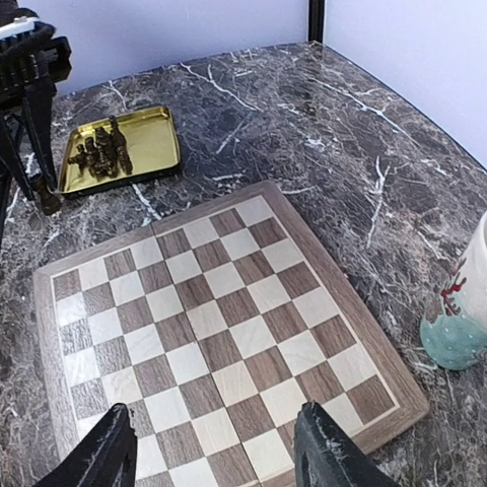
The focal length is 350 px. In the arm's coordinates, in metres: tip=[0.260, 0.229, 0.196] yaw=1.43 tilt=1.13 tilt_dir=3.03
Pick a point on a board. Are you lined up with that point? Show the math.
Board: pixel (213, 319)
Spot straight below the gripper: (231, 457)
Offset right in the image ≈ -0.013 m
Offset up in the image ≈ 0.116 m
Image right, in the arm's axes = (cos(yaw), sin(yaw)) = (cos(1.43), sin(1.43)) = (0.140, 0.990)
Image up, in the arm's axes = (-sin(yaw), cos(yaw)) = (-0.990, 0.140)
Move = offset right * image right + offset up * image up = -0.013 * (0.140, 0.990) + 0.116 * (-0.990, 0.140) = (-0.117, 0.003) m
Target = tip + move = (0.260, 0.229) + (-0.117, 0.003) = (0.143, 0.232) m
Distance to move = sqrt((-0.117)^2 + 0.003^2) = 0.117 m
Lined up (within 0.02 m)? 0.117 >= 0.02, so no
